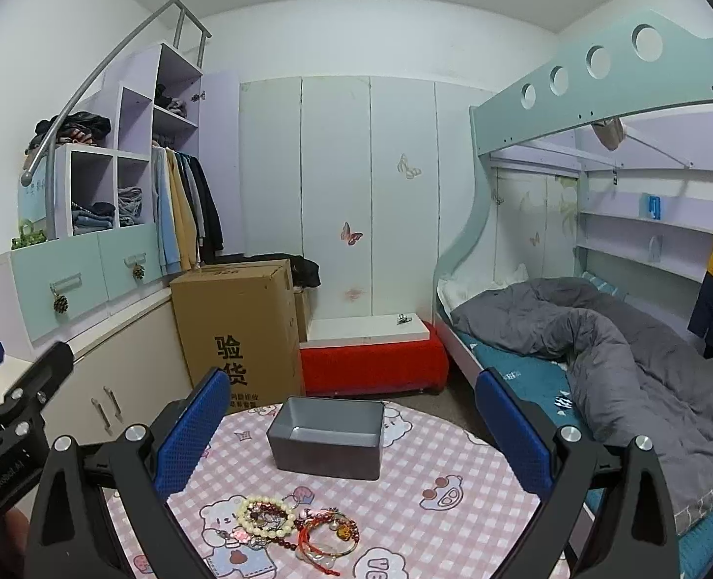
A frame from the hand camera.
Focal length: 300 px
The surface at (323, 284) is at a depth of 176.8 cm.
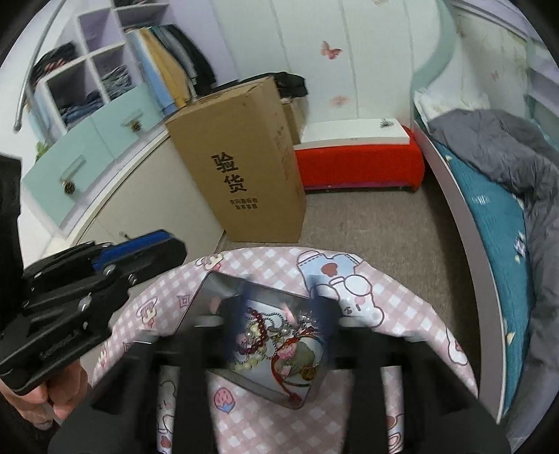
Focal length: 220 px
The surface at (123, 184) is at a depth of 64.2 cm.
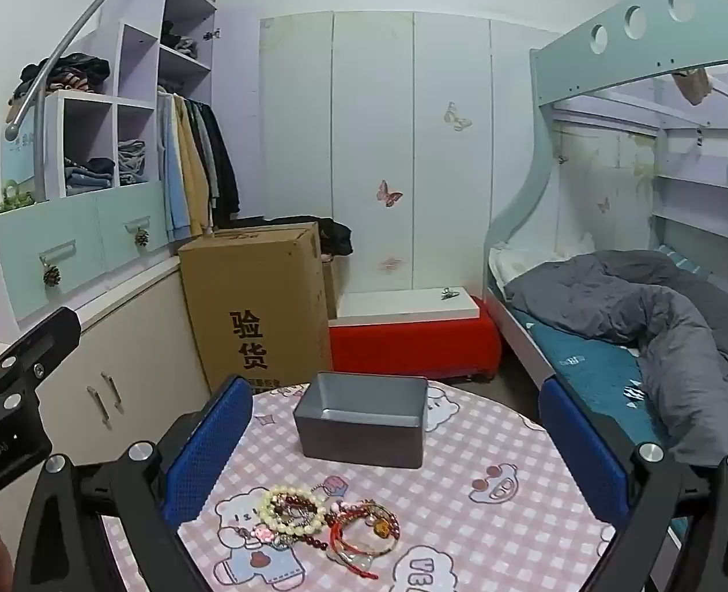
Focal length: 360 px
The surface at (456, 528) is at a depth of 28.4 cm.
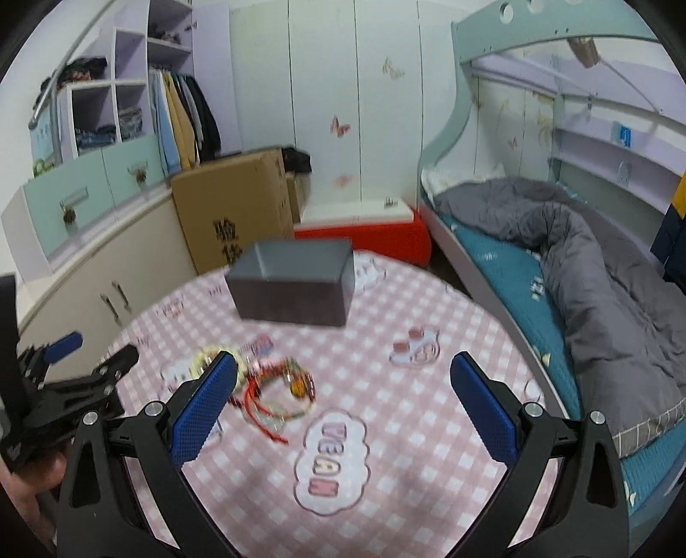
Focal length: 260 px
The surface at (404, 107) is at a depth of 133.4 cm.
